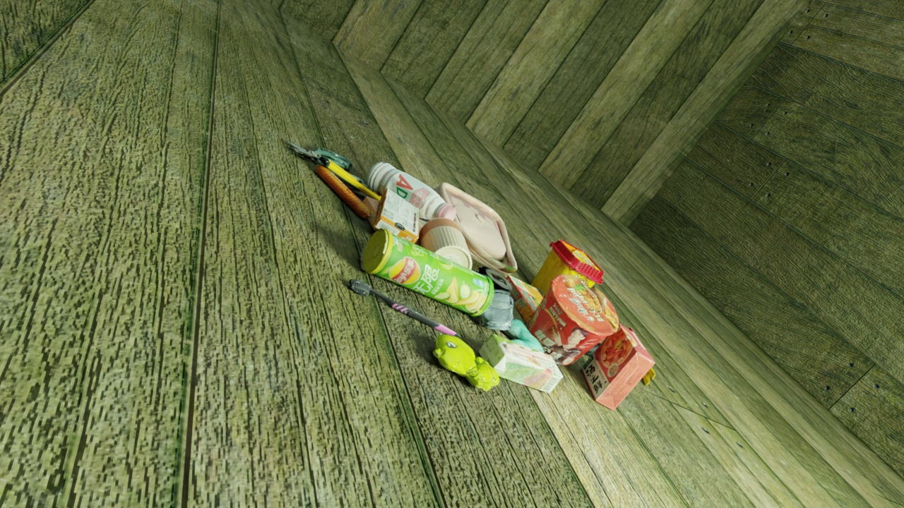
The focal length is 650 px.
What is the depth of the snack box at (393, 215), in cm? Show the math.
Edge pixels: (377, 210), (420, 227)
Actual size across the line of sight ≈ 8.2 cm
Size in the image = √((420 - 377)² + (227 - 210)²) = 46 px
Distance = focal length · actual size / size in the image = 650 · 8.2 / 46 = 115.9 cm
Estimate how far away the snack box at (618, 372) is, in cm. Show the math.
Edge pixels: (640, 340), (592, 395)
Actual size across the line of sight ≈ 12.8 cm
Size in the image = √((640 - 592)² + (395 - 340)²) = 73 px
Distance = focal length · actual size / size in the image = 650 · 12.8 / 73 = 114.0 cm
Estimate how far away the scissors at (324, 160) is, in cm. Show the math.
Edge pixels: (287, 143), (363, 181)
Actual size across the line of sight ≈ 16.6 cm
Size in the image = √((363 - 287)² + (181 - 143)²) = 85 px
Distance = focal length · actual size / size in the image = 650 · 16.6 / 85 = 126.9 cm
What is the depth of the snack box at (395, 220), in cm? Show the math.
Edge pixels: (363, 201), (421, 222)
Actual size across the line of sight ≈ 11.6 cm
Size in the image = √((421 - 363)² + (222 - 201)²) = 62 px
Distance = focal length · actual size / size in the image = 650 · 11.6 / 62 = 121.6 cm
